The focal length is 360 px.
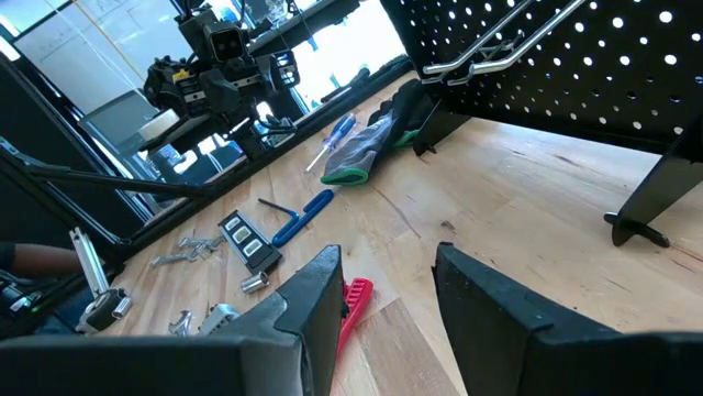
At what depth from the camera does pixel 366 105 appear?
71.9 cm

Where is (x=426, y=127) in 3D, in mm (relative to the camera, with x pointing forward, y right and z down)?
(432, 83, -88)

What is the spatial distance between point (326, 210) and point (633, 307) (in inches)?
12.90

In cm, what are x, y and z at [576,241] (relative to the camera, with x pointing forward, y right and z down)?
(24.4, 15.0, 2.9)

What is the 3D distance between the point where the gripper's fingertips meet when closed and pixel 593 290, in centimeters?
17.1

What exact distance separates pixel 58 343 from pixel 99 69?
3.13 meters

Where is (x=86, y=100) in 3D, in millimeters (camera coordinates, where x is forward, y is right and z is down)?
(2498, -1931, -699)

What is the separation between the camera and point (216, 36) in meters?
0.52

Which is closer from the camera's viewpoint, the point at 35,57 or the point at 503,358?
the point at 503,358

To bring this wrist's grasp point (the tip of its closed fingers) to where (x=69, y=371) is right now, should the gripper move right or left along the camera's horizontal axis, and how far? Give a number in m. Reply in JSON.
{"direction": "left", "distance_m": 0.040}

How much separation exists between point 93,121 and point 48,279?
229.2 centimetres

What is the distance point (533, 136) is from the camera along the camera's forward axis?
0.36 metres

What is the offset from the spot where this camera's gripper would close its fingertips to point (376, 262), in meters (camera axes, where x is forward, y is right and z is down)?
(0.223, 0.006, 0.040)

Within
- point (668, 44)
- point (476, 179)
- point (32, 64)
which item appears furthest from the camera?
point (32, 64)

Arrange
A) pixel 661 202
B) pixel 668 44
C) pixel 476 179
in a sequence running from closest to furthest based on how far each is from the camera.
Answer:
1. pixel 668 44
2. pixel 661 202
3. pixel 476 179

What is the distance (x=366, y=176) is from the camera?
435mm

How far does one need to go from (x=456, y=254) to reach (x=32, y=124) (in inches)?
114.62

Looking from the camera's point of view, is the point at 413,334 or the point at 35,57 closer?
the point at 413,334

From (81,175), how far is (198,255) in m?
0.32

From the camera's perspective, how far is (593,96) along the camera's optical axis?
25.9cm

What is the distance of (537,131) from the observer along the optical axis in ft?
1.18

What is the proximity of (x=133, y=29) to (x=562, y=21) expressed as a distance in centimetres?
294.3

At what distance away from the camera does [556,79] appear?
27.9 centimetres

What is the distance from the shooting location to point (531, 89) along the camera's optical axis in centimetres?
31.0

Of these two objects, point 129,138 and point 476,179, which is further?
point 129,138

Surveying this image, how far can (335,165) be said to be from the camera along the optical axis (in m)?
0.47

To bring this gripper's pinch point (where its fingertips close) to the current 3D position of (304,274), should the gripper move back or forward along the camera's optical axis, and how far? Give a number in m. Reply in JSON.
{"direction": "back", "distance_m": 0.026}
